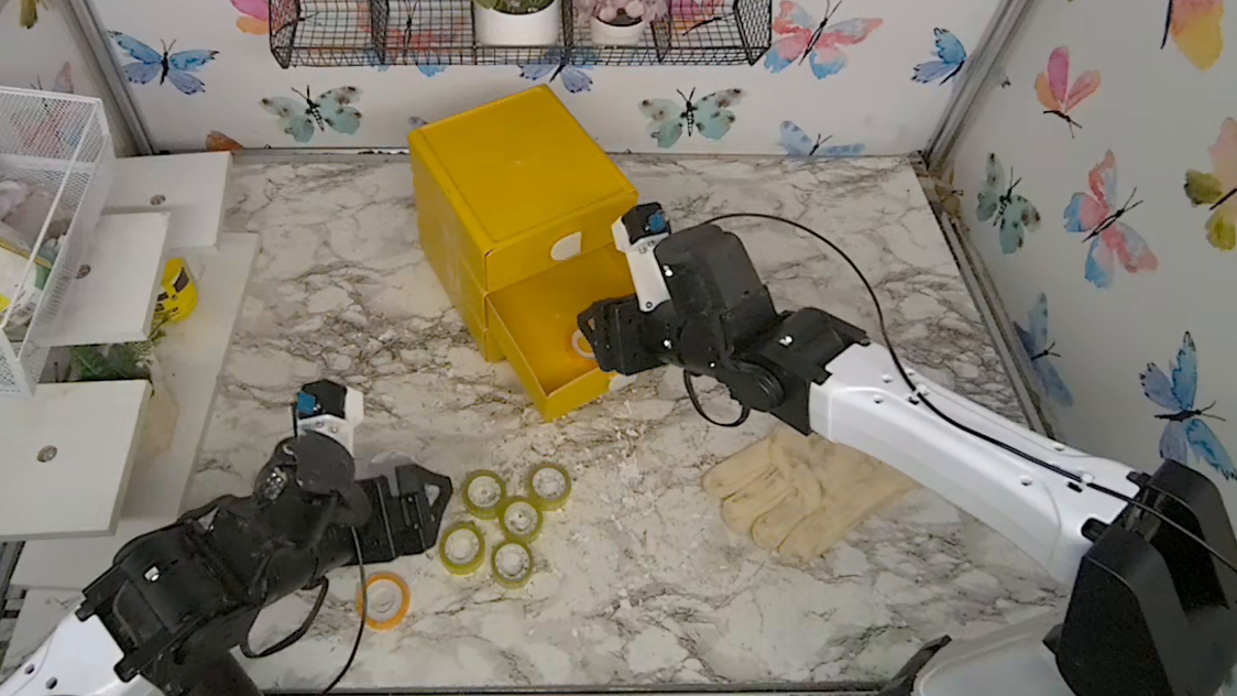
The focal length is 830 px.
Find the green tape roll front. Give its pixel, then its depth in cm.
(512, 561), 86.4 cm
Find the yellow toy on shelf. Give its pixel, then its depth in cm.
(178, 285), 99.2 cm
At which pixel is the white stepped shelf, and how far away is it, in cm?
(177, 291), 99.7 cm
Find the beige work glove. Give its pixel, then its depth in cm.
(797, 498), 90.0 cm
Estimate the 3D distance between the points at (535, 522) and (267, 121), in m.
0.705
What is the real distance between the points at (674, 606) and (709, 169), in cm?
62.8
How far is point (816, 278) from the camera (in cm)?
109.8
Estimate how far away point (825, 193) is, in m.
1.201
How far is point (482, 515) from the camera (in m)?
0.895
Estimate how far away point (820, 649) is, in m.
0.815
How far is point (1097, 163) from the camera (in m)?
0.939
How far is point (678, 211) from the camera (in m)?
1.177
